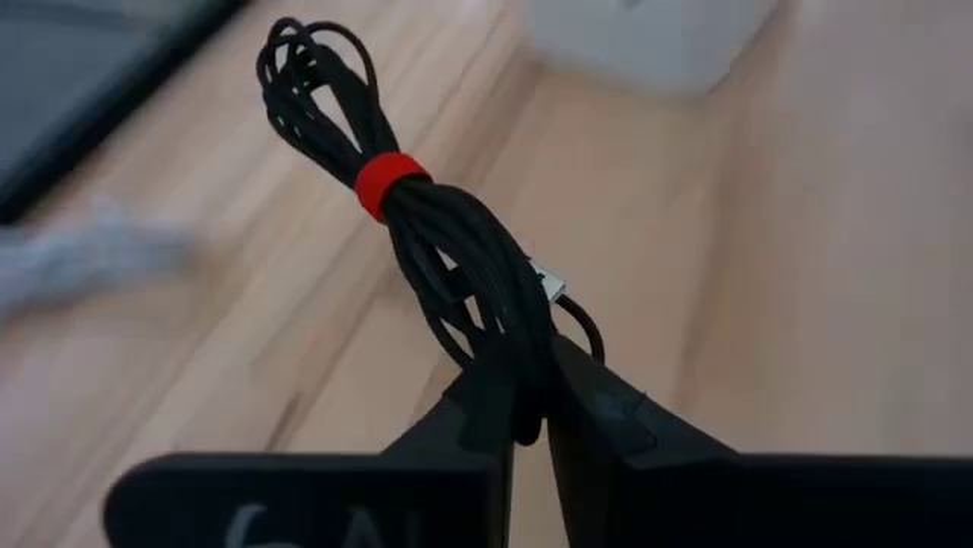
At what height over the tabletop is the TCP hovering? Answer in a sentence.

I'd estimate 87 mm.

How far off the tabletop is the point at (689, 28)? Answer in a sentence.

Its height is 43 mm.

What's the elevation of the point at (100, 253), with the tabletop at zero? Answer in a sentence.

Its height is 16 mm.

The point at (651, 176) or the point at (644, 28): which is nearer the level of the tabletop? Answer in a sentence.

It's the point at (651, 176).

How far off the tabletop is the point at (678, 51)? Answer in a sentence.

Its height is 31 mm.

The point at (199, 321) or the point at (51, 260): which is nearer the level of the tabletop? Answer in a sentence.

The point at (199, 321) is lower.

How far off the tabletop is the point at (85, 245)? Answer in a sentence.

It's 20 mm up.

